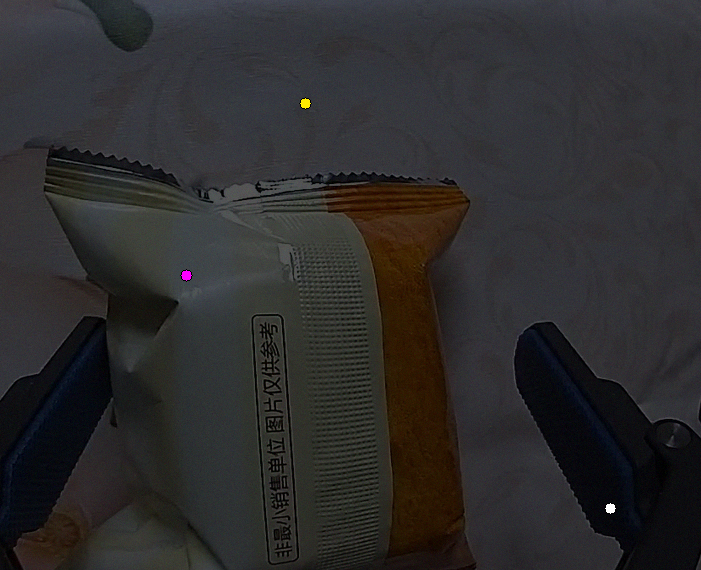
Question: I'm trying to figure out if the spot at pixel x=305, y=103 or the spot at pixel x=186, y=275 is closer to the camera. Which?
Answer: That would be the spot at pixel x=186, y=275.

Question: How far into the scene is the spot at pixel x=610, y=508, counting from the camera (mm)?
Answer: 75 mm, roughly.

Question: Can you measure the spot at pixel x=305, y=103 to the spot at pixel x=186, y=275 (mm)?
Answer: About 84 mm apart.

